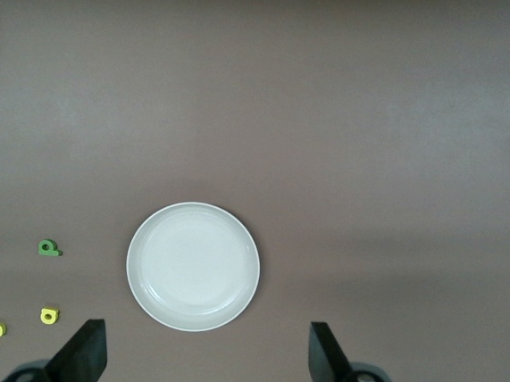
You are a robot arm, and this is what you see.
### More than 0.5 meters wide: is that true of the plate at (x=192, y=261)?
no

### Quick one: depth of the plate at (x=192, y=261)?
53.2 centimeters

